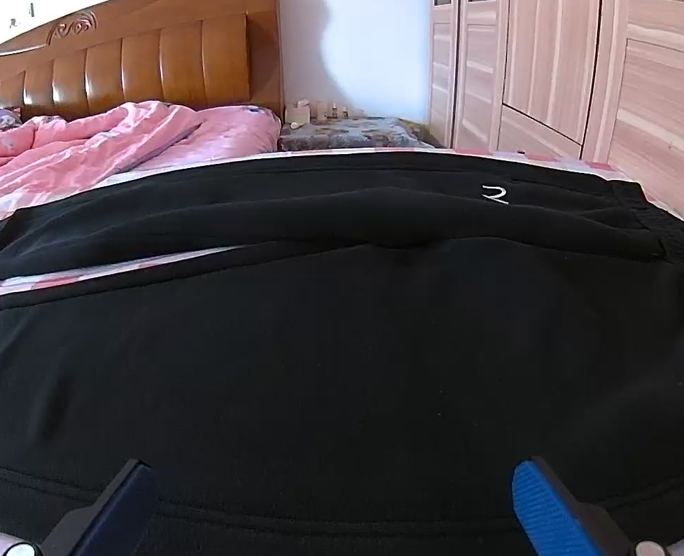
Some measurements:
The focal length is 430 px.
Does point (402,78) lie farther from the camera than point (580,348)? Format: JSON
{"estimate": true}
Is point (403,78) nearer the camera than point (356,157), or is it the reverse? Format: JSON
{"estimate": "point (356,157)"}
Point to a wooden headboard, then give the depth in centimetres. Format: JSON
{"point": [129, 50], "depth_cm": 141.1}
